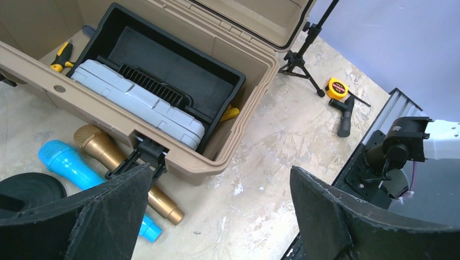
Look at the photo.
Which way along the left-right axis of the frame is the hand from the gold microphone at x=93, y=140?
Right
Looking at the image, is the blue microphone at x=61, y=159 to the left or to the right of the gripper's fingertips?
Left
